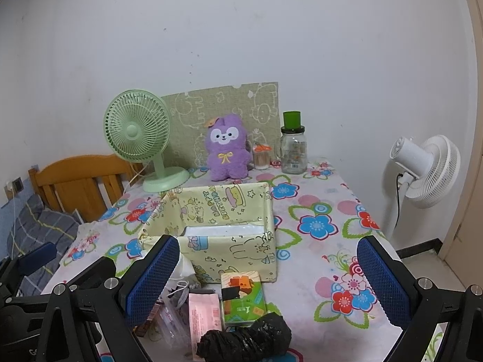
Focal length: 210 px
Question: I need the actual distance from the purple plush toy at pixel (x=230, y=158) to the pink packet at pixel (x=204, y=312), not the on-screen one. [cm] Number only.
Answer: 47.1

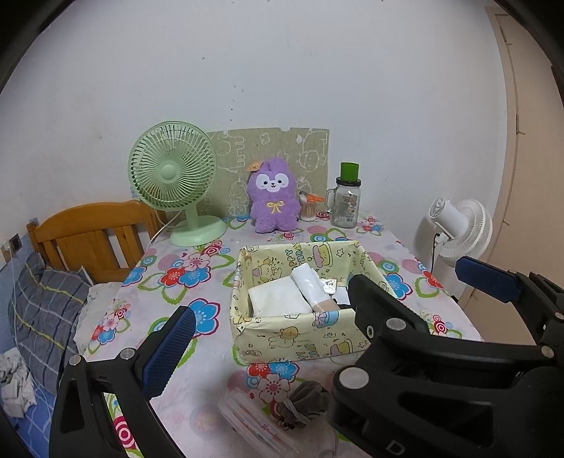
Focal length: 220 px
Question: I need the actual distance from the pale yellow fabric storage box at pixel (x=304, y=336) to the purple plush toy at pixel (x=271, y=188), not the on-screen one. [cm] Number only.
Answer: 43.8

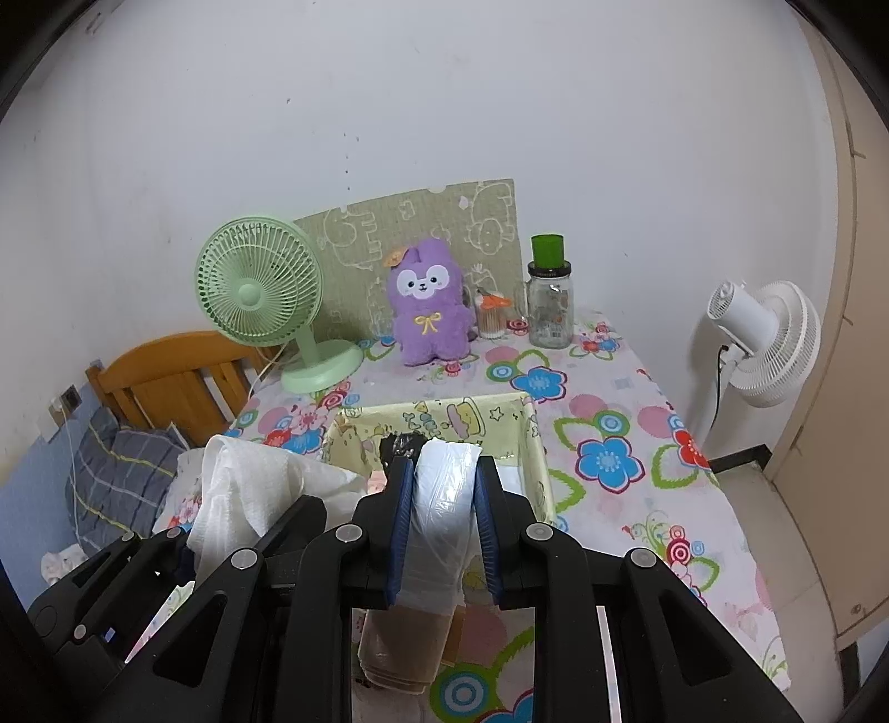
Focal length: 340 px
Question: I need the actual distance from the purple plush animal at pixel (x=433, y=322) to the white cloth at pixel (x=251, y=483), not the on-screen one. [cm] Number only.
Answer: 47.5

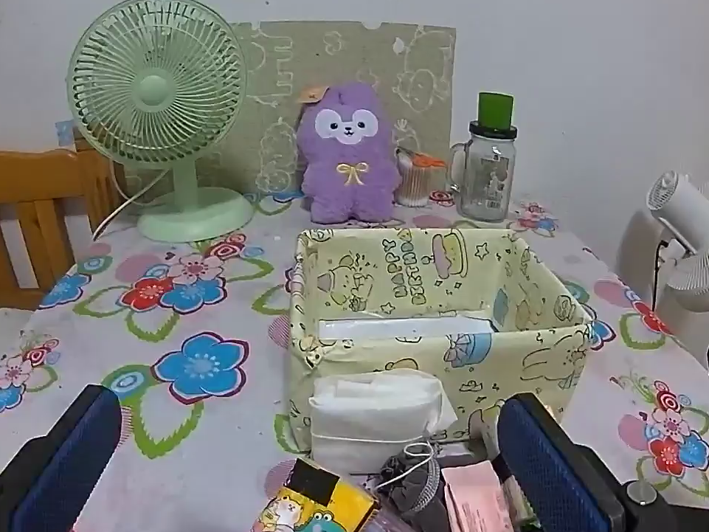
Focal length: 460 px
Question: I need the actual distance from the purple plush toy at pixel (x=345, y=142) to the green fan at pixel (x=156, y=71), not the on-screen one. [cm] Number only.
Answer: 27.8

